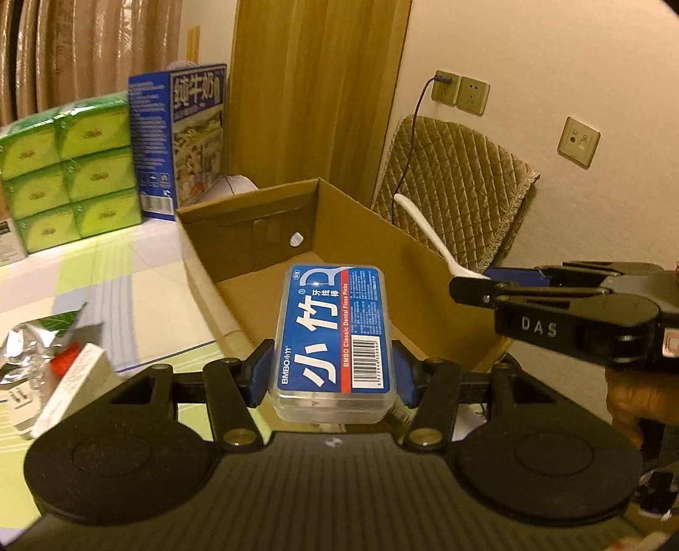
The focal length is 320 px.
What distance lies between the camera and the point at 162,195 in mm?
516

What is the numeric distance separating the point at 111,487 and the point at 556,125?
79.9cm

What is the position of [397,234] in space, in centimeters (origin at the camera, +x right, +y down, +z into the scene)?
(7.4, -4.2, 36.5)

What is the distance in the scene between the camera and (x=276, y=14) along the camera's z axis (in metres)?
0.529

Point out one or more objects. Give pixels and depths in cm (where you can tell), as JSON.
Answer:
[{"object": "white plug", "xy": [17, 407]}, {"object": "foil pouch", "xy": [38, 343]}, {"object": "spoon", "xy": [425, 224]}, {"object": "floss case", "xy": [333, 335], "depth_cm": 14.2}, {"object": "table", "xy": [140, 271], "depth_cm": 43.2}, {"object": "white box", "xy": [70, 386]}]

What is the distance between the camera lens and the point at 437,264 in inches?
12.95

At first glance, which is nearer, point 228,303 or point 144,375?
point 144,375

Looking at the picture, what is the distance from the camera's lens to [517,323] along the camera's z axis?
0.440 ft

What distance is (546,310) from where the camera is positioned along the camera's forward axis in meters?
0.116

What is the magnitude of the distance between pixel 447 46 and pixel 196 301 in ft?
2.779

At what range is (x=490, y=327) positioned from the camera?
0.292 metres

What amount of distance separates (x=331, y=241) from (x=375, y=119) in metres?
0.594

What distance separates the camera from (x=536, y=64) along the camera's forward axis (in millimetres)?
492

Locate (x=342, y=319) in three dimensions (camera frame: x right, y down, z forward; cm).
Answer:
(0.4, 2.3, 14.9)

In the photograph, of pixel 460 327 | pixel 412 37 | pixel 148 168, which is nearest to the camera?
pixel 460 327

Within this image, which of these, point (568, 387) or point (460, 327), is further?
point (568, 387)

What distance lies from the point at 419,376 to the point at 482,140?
713mm

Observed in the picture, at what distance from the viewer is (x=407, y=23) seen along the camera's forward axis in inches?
27.97
